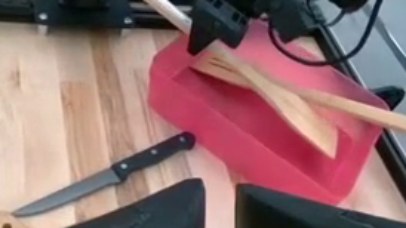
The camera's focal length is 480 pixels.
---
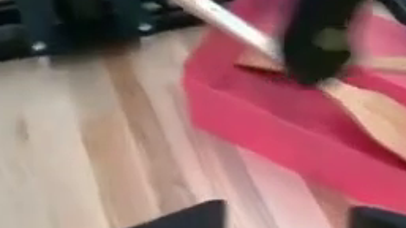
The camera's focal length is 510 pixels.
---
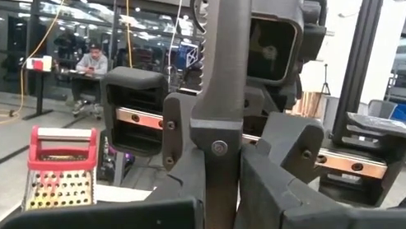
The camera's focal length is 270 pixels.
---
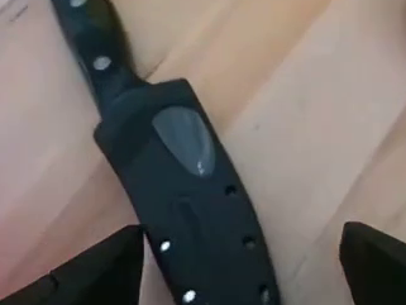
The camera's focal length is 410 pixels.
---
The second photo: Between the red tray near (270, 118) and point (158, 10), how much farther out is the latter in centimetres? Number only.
15.1
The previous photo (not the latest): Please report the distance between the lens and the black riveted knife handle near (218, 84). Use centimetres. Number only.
9.6
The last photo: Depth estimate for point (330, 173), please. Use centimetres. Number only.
12.0
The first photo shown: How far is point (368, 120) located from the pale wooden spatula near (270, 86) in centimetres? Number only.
12.6
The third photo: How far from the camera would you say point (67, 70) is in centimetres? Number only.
396.8
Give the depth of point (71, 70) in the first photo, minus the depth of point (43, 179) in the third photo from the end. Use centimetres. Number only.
12.7
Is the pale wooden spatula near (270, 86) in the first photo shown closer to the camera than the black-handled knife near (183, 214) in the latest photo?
nope
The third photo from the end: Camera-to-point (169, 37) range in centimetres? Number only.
57.9
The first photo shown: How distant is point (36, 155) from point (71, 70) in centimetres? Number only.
12.9
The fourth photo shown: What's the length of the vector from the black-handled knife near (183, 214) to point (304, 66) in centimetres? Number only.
6.9
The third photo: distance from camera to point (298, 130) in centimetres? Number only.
13.3
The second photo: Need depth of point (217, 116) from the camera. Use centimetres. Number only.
46.8
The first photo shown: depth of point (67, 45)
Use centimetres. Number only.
59.9
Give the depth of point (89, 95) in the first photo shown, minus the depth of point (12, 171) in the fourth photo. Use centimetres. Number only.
41.4
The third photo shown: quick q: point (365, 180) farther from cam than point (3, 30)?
nope
